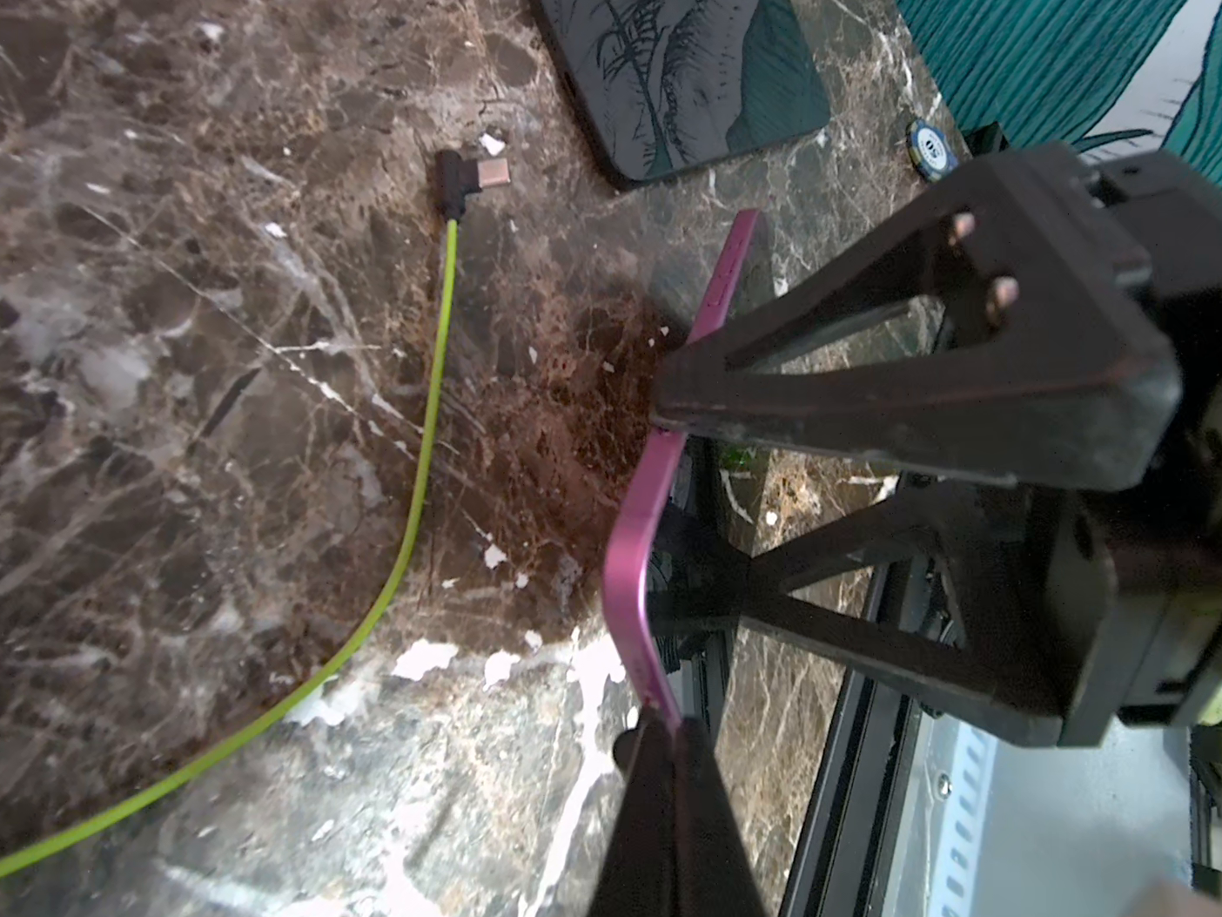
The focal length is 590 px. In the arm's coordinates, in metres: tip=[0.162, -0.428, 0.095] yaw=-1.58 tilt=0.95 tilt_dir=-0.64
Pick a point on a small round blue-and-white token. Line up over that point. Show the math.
Small round blue-and-white token: pixel (932, 148)
Where the gripper would land: (481, 683)
Offset right in the image ≈ 0.266 m
Offset up in the image ≈ 0.270 m
Image right, in the arm's axes = (cos(yaw), sin(yaw)) = (cos(-1.58), sin(-1.58)) = (-0.009, -1.000)
Image up, in the arm's axes = (-sin(yaw), cos(yaw)) = (1.000, -0.009)
Move = offset right × image right + offset up × image up = 0.266 × (-0.009, -1.000) + 0.270 × (1.000, -0.009) = (0.268, -0.268) m
Goal = tip + move = (0.162, -0.428) + (0.268, -0.268) = (0.430, -0.696) m
Distance to move = √(0.268² + (-0.268)²) = 0.379 m
Lined up already (within 0.02 m)? 0.379 ≥ 0.02, so no
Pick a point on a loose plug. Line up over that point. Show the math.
Loose plug: pixel (471, 174)
Where the gripper would land: (481, 683)
Offset right in the image ≈ -0.018 m
Offset up in the image ≈ 0.127 m
Image right, in the arm's axes = (cos(yaw), sin(yaw)) = (cos(-1.58), sin(-1.58)) = (-0.009, -1.000)
Image up, in the arm's axes = (-sin(yaw), cos(yaw)) = (1.000, -0.009)
Move = offset right × image right + offset up × image up = -0.018 × (-0.009, -1.000) + 0.127 × (1.000, -0.009) = (0.127, 0.017) m
Goal = tip + move = (0.162, -0.428) + (0.127, 0.017) = (0.289, -0.411) m
Distance to move = √(0.127² + 0.017²) = 0.128 m
Lined up already (within 0.02 m)? 0.128 ≥ 0.02, so no
